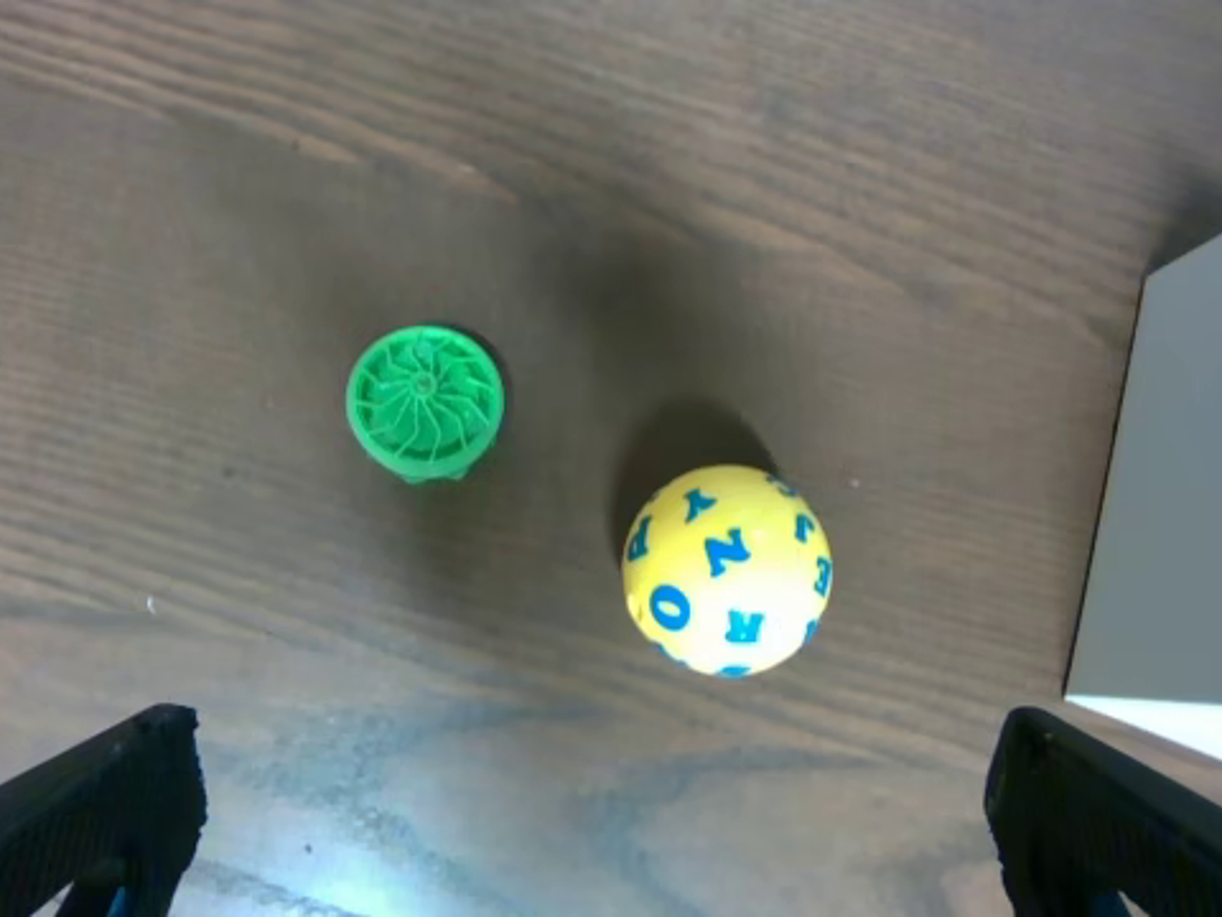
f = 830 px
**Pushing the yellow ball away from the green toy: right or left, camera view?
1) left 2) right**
2) right

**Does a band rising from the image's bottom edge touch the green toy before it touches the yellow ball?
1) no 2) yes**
1) no

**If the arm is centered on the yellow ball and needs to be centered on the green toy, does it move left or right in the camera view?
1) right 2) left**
2) left

